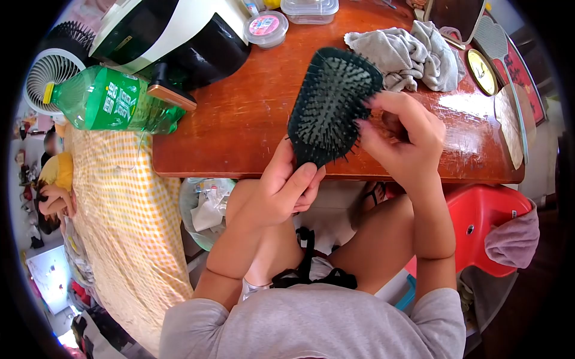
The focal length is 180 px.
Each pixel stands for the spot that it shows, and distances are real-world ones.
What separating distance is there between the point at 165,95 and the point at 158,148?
19.1 cm

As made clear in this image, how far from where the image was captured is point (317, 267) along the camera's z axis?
414 millimetres

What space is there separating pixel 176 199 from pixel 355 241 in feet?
1.894

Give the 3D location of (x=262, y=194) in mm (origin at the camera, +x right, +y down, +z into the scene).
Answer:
(-29, 17, 198)

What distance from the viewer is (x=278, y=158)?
189 mm

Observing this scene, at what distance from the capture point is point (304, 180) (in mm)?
187

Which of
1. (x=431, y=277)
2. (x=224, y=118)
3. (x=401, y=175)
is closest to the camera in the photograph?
(x=401, y=175)

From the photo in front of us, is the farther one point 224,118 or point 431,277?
point 224,118

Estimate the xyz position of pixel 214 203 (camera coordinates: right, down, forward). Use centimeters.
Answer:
(-25.0, 8.3, 58.1)

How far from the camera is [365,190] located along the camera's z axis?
0.688 m

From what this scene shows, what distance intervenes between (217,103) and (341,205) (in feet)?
2.020

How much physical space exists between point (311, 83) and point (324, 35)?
0.837 feet

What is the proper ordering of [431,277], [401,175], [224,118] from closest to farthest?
[401,175], [431,277], [224,118]

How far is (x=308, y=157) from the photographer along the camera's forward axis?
0.598ft

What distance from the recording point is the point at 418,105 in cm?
10.8

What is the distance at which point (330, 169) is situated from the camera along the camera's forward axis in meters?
0.312

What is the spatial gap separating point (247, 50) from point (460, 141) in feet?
1.612

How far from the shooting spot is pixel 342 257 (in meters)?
0.434

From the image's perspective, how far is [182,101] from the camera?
0.914ft

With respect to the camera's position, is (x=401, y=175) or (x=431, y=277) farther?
(x=431, y=277)

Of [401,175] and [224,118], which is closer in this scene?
[401,175]

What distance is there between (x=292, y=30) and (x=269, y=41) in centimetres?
7.4

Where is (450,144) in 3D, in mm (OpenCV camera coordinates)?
(331, -70, 265)
